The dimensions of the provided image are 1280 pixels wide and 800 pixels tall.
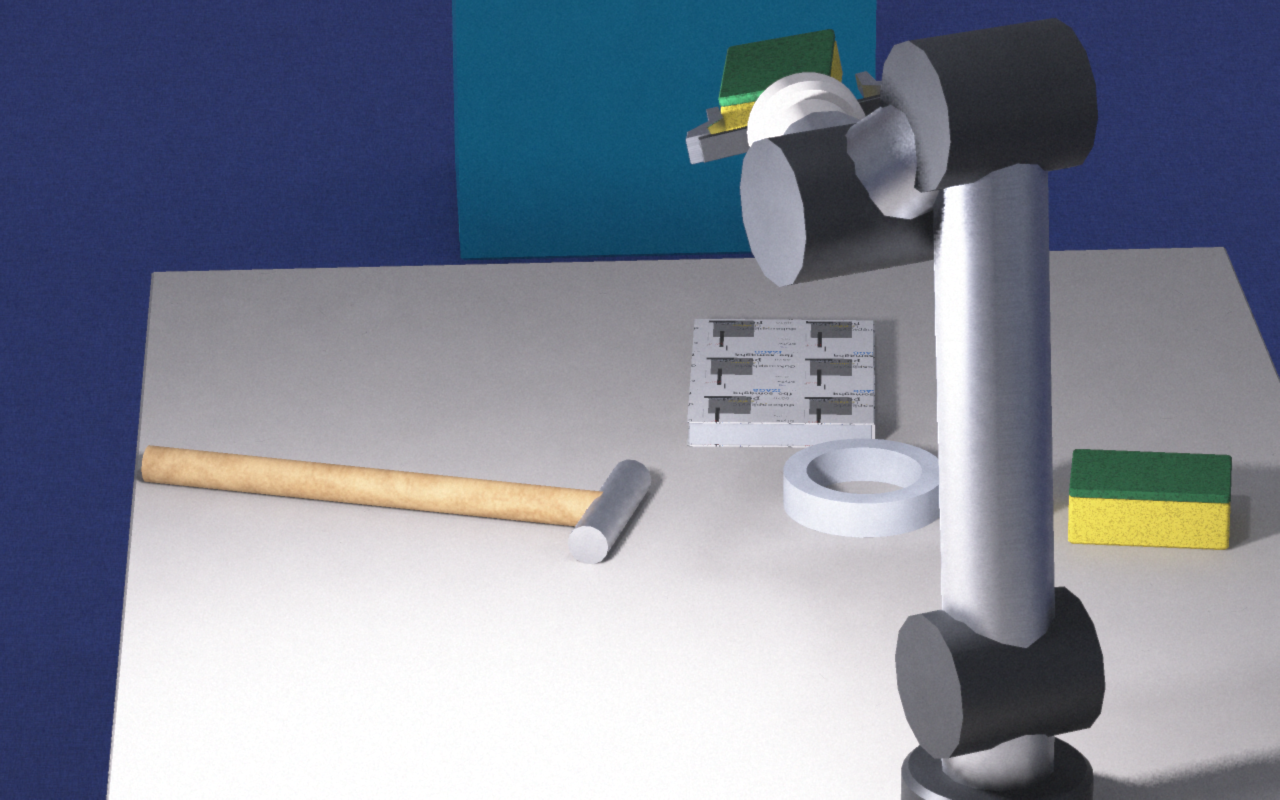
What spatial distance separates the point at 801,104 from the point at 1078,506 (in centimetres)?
46.0

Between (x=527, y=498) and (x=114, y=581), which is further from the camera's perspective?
(x=114, y=581)

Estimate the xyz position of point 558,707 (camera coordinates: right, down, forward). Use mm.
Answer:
(-49, 187, 3278)

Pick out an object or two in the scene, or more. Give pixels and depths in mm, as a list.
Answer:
- book (781, 382): 3699 mm
- hammer (417, 491): 3531 mm

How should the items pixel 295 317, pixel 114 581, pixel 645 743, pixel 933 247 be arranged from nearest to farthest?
pixel 933 247, pixel 645 743, pixel 295 317, pixel 114 581

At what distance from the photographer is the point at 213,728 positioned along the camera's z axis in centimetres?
325.4

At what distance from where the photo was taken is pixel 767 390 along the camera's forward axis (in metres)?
3.686

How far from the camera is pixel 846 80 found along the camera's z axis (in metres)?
5.548

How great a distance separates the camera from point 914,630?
309.0 cm

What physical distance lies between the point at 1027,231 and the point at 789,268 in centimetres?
13.5

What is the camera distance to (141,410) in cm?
370.7

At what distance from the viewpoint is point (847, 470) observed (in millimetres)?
3585

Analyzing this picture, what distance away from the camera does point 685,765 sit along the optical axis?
320.5cm

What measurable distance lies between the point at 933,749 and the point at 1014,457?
18.5cm

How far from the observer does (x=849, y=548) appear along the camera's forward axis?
349.0 centimetres

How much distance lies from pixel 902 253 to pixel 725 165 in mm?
2555

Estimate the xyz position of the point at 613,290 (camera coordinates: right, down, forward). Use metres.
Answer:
(-0.019, -0.079, 3.906)

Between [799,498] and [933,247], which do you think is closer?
[933,247]
